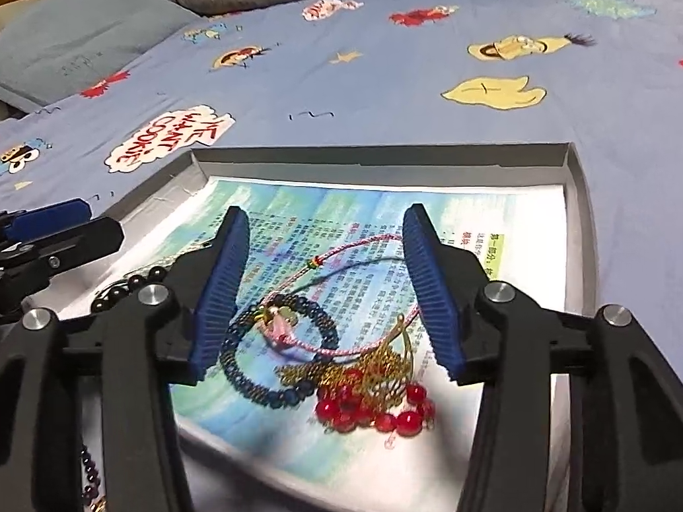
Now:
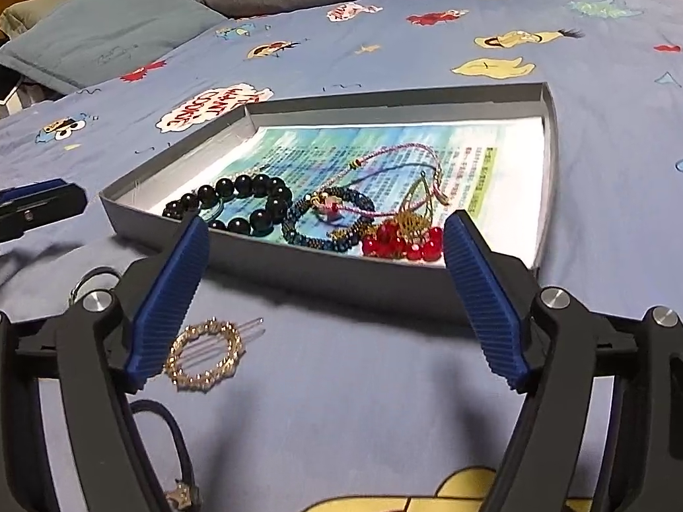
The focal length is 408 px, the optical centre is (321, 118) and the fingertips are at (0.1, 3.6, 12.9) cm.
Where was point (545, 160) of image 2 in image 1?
[570, 256]
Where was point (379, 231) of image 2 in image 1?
[339, 384]
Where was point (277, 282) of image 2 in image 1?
[207, 453]
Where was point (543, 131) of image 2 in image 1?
[566, 207]
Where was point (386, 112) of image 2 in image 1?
[361, 171]
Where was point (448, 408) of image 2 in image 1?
out of view
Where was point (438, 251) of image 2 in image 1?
[417, 429]
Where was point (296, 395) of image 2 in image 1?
out of view
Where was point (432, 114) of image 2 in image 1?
[420, 177]
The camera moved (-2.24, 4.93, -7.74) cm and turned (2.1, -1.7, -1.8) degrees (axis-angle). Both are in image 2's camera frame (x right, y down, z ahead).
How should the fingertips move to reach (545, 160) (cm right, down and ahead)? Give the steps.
Match in image 1: (570, 256)
Lens distortion: too large to triangulate
Estimated depth ≈ 21.9 cm
Right of the camera ≈ 13.6 cm
Down from the camera ≈ 2.5 cm
Offset = (right, down, depth) − fingertips = (13.6, 2.5, 21.9) − (0.1, 3.6, 12.9) = (13.5, -1.1, 9.0) cm
Between the fingers? no
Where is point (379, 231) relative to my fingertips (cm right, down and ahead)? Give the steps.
Match in image 1: (339, 384)
Lens distortion: too large to triangulate
Estimated depth ≈ 20.2 cm
Right of the camera ≈ 3.0 cm
Down from the camera ≈ 5.8 cm
Offset = (right, down, depth) − fingertips = (3.0, 5.8, 20.2) − (0.1, 3.6, 12.9) = (2.9, 2.2, 7.3) cm
Between the fingers? no
